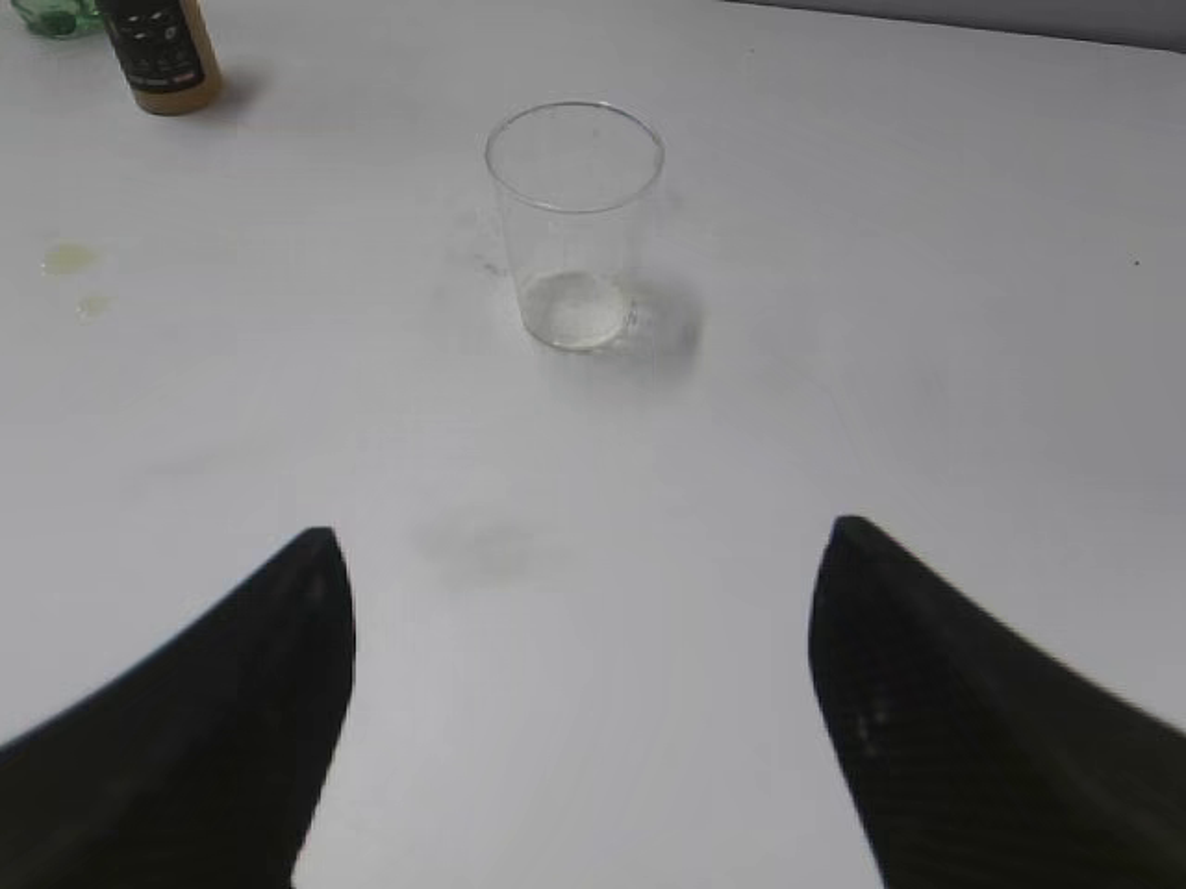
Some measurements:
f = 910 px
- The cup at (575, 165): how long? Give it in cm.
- 10.4 cm.
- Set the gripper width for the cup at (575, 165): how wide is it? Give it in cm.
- 6.1 cm.
